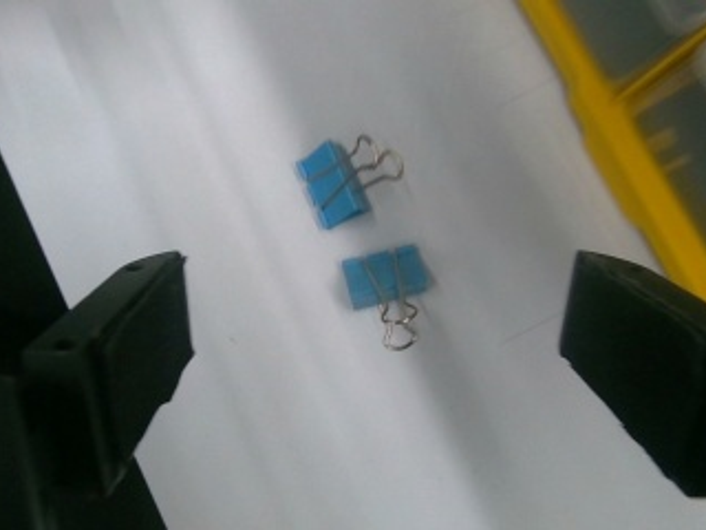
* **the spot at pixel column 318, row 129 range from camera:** 277 millimeters
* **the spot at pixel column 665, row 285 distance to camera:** 82 millimeters
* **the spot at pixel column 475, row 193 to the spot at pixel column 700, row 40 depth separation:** 88 millimeters
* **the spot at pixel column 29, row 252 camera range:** 345 millimeters
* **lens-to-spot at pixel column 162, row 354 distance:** 83 millimeters
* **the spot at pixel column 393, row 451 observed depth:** 261 millimeters
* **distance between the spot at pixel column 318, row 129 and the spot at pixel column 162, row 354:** 216 millimeters
